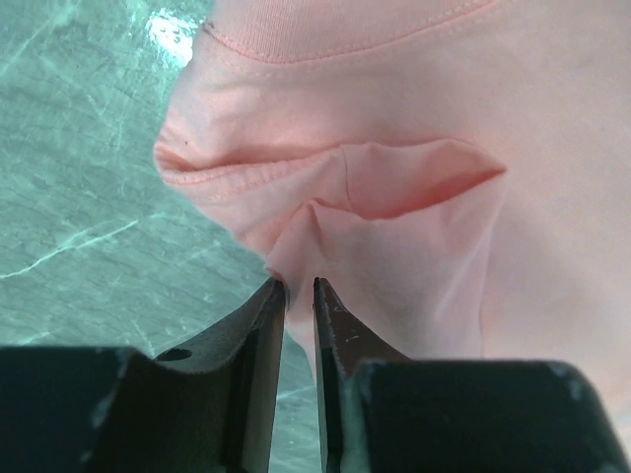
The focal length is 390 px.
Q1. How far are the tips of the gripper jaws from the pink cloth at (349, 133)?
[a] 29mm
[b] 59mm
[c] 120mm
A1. b

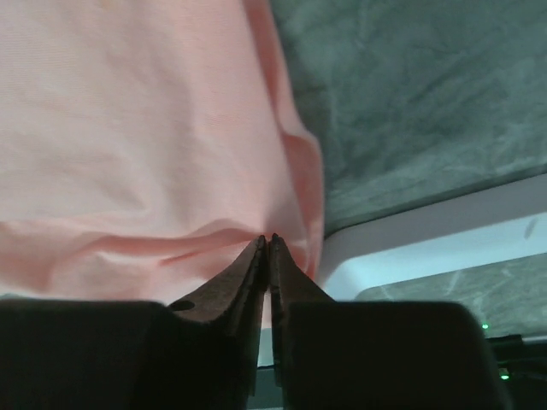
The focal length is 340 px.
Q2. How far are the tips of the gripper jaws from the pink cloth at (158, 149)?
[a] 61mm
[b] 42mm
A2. a

